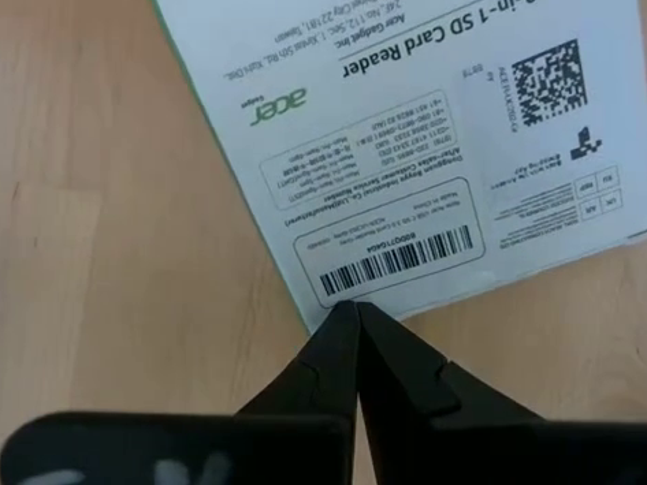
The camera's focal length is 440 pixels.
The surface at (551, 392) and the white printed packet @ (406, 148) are 0.066 m apart.
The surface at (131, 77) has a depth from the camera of 0.106 m.
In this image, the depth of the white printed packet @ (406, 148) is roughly 0.089 m.
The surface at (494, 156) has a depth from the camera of 0.090 m.
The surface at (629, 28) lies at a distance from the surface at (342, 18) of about 0.053 m.
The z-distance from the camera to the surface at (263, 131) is 0.088 m.
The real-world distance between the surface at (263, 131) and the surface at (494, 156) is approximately 0.046 m.
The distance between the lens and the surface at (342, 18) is 0.084 m.
